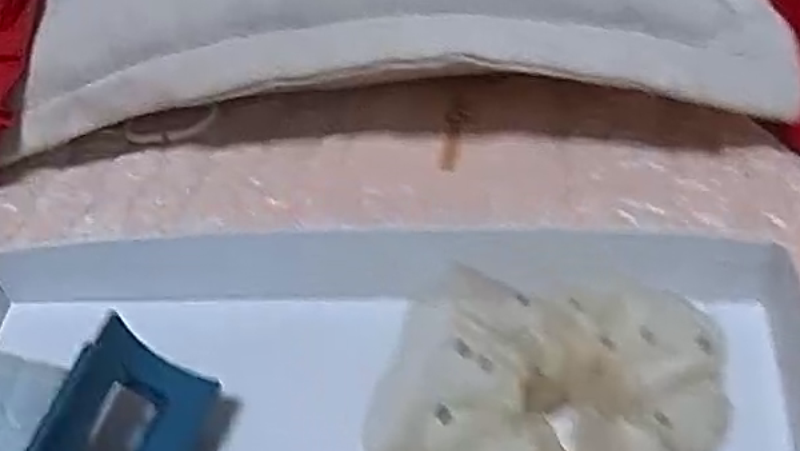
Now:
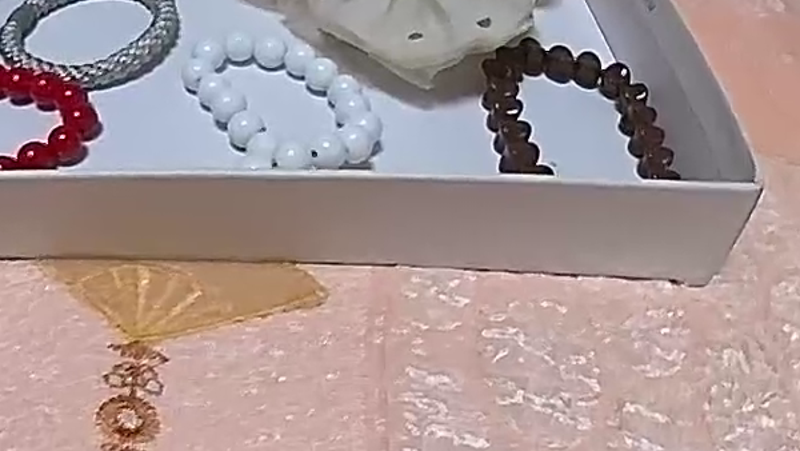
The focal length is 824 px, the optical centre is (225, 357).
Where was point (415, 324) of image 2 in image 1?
out of view
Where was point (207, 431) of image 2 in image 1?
out of view
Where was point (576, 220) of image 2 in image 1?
out of view
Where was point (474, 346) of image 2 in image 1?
out of view
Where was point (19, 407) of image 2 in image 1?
out of view
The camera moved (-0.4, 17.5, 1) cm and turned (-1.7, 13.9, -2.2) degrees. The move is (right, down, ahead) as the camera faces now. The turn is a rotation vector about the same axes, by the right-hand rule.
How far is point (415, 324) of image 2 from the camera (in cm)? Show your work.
In image 1: out of view, so can't triangulate
Estimated depth: about 18.0 cm
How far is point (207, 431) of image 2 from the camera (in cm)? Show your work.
In image 1: out of view, so can't triangulate
Estimated depth: about 16.6 cm
